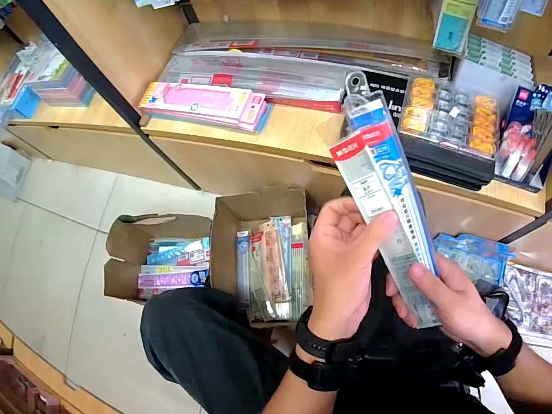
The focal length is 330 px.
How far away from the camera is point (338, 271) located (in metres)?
0.292

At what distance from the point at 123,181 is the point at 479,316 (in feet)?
3.983

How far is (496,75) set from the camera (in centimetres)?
44.9

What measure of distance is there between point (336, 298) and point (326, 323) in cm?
2.6

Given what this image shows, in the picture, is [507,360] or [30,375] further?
[30,375]

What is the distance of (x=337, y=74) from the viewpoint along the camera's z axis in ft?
2.071

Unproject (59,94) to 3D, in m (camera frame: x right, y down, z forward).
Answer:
(-0.599, -0.312, 0.730)

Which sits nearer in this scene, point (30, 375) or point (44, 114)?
point (44, 114)

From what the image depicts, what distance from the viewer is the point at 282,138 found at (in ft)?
2.069

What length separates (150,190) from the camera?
114.7 cm

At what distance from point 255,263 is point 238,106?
19.09 inches

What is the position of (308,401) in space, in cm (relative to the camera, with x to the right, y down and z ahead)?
(3.0, 20.5, 30.7)

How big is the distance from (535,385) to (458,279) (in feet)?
0.585

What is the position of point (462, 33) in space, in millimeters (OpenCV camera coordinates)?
(269, -271, 397)

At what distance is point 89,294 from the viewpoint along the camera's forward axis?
1.046 metres

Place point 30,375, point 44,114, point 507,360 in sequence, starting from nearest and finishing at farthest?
point 507,360, point 44,114, point 30,375

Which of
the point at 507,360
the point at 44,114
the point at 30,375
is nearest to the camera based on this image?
the point at 507,360

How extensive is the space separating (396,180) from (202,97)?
46.5 centimetres

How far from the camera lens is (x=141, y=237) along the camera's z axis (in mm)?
996

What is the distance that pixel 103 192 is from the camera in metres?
1.172

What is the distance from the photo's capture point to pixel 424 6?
52.7 centimetres

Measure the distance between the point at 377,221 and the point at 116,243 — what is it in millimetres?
823
